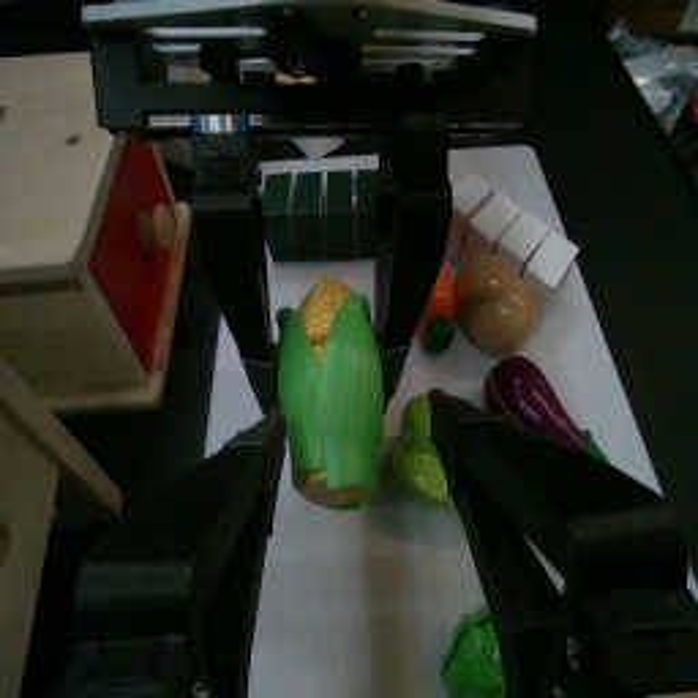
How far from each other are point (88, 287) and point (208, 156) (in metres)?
0.121

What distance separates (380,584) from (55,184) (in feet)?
0.761

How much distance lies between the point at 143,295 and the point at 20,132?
0.302 feet

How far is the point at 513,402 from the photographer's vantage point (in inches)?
9.48

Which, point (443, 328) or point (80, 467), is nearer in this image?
point (80, 467)

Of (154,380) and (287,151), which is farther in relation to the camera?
(287,151)

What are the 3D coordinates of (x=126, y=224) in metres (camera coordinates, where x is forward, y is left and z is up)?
(0.261, 0.137, 0.059)

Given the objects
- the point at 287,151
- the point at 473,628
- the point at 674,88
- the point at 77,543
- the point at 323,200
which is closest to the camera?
the point at 473,628

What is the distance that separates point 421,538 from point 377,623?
0.041m

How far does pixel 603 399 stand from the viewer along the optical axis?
272 mm

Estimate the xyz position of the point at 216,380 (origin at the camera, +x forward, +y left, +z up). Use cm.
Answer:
(28.7, 8.9, -1.4)

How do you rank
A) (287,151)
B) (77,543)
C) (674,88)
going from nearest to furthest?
(77,543), (287,151), (674,88)

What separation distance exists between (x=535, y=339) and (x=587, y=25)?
0.362 meters

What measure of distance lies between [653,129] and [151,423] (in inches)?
18.50

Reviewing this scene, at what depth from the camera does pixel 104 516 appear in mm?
243

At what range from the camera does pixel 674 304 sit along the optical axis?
12.05 inches

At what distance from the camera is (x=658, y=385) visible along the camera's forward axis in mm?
277

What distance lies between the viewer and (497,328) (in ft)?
0.872

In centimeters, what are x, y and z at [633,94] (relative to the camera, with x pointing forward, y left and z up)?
(42.1, -28.3, 19.3)

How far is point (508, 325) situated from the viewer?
26.3 cm

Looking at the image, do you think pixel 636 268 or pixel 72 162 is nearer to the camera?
pixel 72 162

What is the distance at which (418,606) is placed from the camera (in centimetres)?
22.2

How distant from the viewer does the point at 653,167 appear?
372 mm
